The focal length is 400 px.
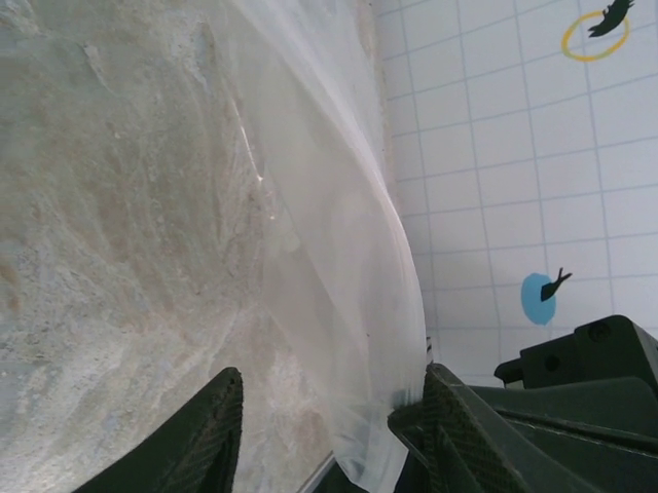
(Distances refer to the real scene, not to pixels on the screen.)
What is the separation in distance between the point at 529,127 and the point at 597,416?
2.011 ft

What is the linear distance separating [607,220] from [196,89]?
596mm

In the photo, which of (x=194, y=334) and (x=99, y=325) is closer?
(x=99, y=325)

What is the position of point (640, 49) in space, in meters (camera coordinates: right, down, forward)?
(0.431, -0.274, 0.550)

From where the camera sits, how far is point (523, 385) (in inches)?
6.86

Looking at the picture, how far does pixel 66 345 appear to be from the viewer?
0.621 feet

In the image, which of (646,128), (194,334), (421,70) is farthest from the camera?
(421,70)

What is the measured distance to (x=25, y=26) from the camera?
186 mm

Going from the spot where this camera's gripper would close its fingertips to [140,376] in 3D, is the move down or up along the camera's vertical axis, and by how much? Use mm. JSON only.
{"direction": "down", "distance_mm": 38}

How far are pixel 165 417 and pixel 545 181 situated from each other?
614mm

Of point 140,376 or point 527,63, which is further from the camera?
point 527,63

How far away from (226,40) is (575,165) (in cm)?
53.6

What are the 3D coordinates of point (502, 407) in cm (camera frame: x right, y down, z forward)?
(4.5, 4.1, 10.2)

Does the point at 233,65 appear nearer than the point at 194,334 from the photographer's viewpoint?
No

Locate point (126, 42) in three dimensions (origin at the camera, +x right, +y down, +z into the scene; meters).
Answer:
(-0.117, -0.120, 0.233)

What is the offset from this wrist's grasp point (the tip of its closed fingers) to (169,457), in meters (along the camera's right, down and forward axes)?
(-0.024, -0.003, -0.038)

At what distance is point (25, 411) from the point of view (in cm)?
17.2

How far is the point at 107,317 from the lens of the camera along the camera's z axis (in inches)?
8.19

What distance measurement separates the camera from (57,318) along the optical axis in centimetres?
18.7

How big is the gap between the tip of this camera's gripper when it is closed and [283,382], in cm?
25.5

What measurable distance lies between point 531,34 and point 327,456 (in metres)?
0.649

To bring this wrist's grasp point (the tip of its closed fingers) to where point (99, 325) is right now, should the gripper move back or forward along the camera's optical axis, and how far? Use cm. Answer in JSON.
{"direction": "forward", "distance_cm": 10.8}

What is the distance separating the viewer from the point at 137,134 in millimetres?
234

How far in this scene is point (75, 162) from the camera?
0.201 metres

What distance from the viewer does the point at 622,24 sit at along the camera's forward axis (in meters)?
0.556

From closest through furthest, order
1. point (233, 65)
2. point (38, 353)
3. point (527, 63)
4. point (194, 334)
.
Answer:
point (38, 353)
point (194, 334)
point (233, 65)
point (527, 63)

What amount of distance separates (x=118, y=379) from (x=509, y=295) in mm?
609
